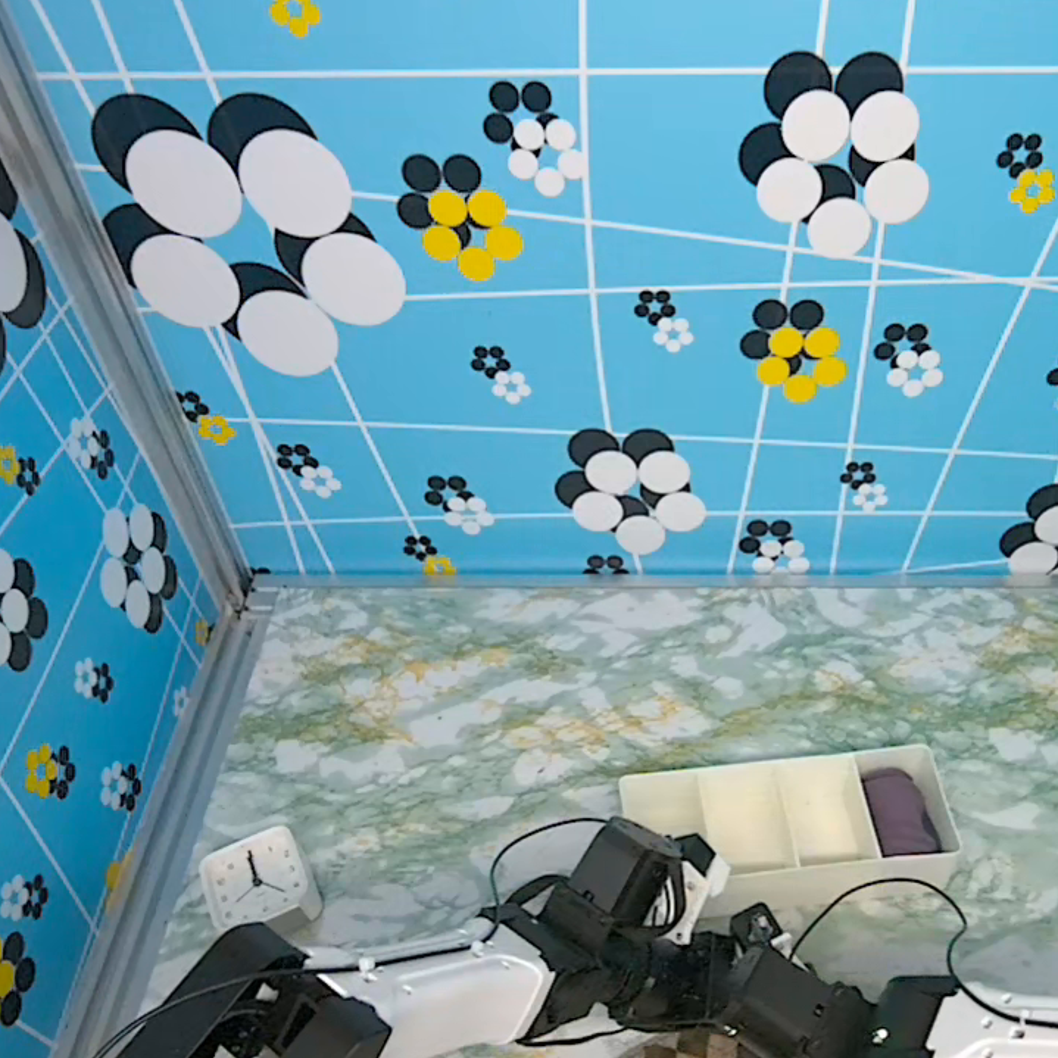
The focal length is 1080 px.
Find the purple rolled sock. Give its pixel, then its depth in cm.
(899, 812), 97.0 cm
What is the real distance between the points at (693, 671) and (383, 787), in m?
0.337
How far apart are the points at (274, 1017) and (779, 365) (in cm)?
77.3
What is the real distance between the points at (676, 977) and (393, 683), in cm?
50.7
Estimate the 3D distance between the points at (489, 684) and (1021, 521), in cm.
61.5
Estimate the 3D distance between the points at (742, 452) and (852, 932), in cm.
51.0
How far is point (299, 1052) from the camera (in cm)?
46.7
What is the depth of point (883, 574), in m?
1.264
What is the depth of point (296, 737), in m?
1.091
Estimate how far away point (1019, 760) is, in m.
1.074
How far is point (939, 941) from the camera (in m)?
0.954
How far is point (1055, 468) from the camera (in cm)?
115.1
